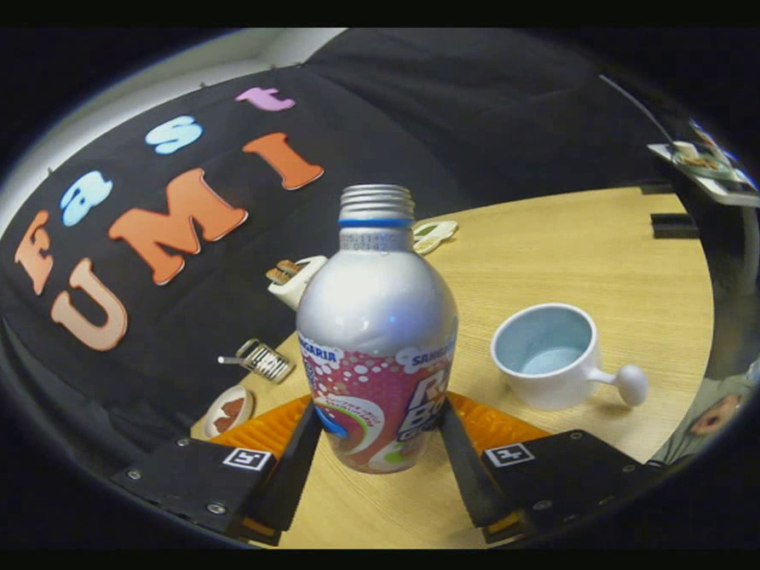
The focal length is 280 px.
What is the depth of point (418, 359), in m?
0.090
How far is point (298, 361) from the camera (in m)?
0.458
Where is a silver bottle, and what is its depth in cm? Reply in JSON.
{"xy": [379, 307], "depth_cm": 8.6}
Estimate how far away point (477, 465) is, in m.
0.069
